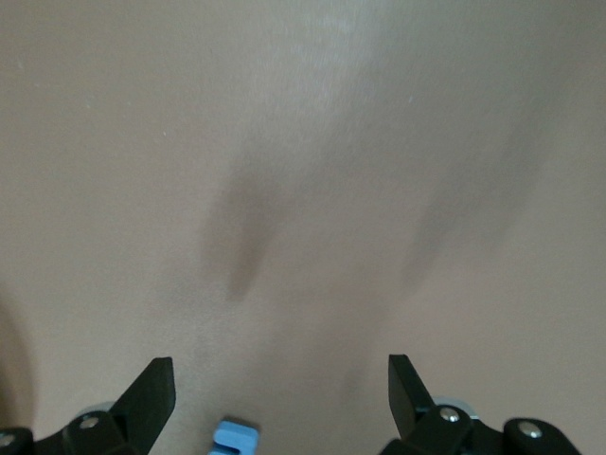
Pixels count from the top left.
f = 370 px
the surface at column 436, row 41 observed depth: 0.190 meters
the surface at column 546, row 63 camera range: 0.193 meters
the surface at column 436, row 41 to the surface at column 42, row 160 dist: 0.217 meters
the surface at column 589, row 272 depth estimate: 0.205 meters
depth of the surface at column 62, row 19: 0.185 meters
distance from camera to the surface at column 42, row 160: 0.192 meters
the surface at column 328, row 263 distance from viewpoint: 0.201 meters
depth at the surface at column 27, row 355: 0.203 meters
